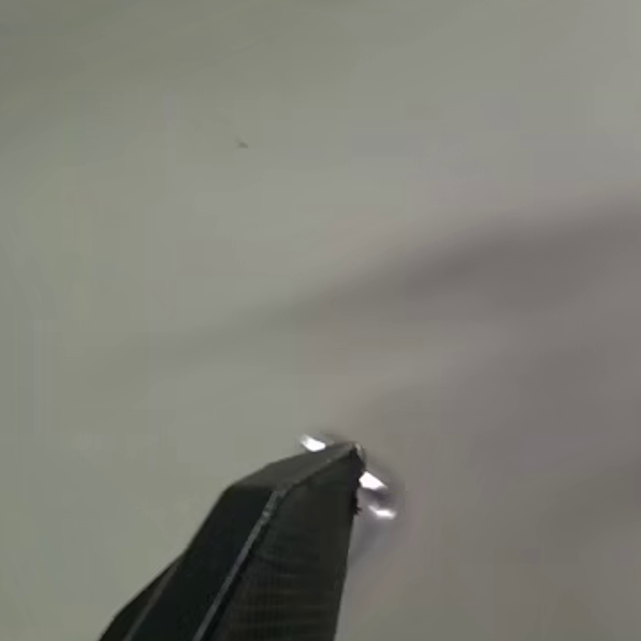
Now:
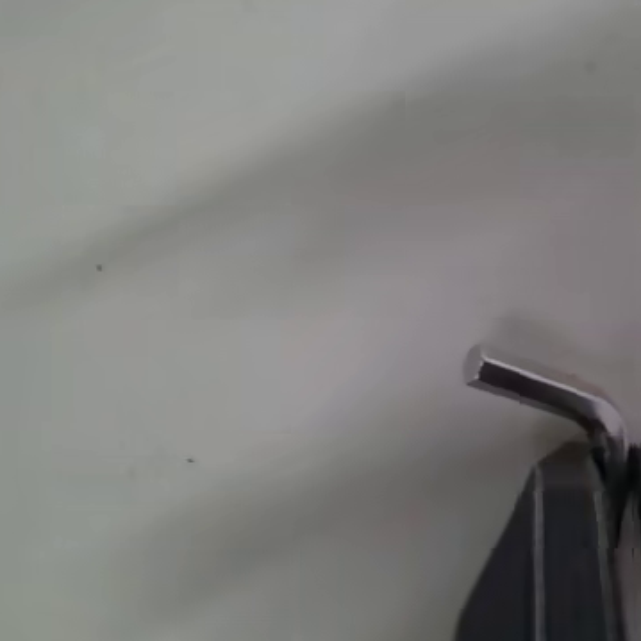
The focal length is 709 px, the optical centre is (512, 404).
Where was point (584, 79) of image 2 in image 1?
[410, 328]
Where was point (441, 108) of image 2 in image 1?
[321, 323]
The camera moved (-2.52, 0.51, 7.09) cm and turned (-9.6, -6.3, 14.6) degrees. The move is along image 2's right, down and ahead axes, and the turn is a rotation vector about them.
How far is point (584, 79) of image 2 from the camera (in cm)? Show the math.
Same point in image 1: (410, 328)
Lens distortion: small
Corrected for the turn = (410, 328) rotated by (9.6, 6.3, -14.6) degrees = (455, 226)
Shift in y = 226 - 79 = 147 px
Pixels from centre = 226 - 404 = -178 px
Depth = (focal length · move down - pixels from centre · move ahead) / shift = (709 · 0.51 - (-178) · 7.09) / 147 = (361.59 - (-1262.02)) / 147 = 1623.61 / 147 = 11.0 cm
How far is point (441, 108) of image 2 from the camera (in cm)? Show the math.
Same point in image 1: (321, 323)
Lens distortion: small
Corrected for the turn = (321, 323) rotated by (9.6, 6.3, -14.6) degrees = (369, 246)
Shift in y = 246 - 108 = 138 px
Pixels from centre = 246 - 404 = -158 px
Depth = (focal length · move down - pixels from centre · move ahead) / shift = (709 · 0.51 - (-158) · 7.09) / 138 = (361.59 - (-1120.22)) / 138 = 1481.81 / 138 = 10.7 cm
